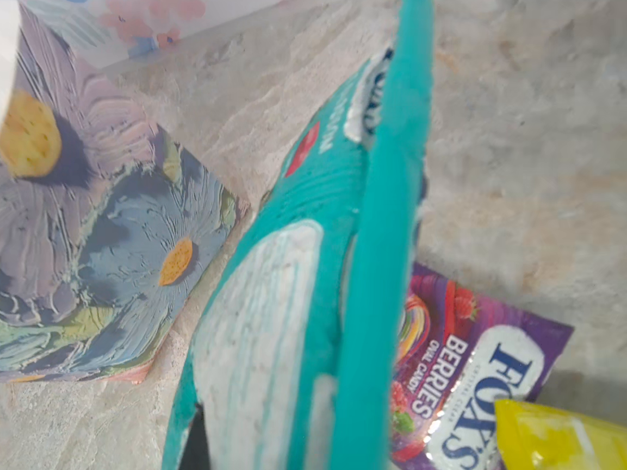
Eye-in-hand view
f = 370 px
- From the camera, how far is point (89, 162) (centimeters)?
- 14 centimeters.
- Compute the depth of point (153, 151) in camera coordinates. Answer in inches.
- 7 inches.
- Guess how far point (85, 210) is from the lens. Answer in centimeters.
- 15 centimeters.
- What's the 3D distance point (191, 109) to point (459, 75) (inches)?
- 11 inches.
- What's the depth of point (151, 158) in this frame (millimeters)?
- 187 millimeters.
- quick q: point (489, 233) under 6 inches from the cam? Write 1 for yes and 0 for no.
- 0
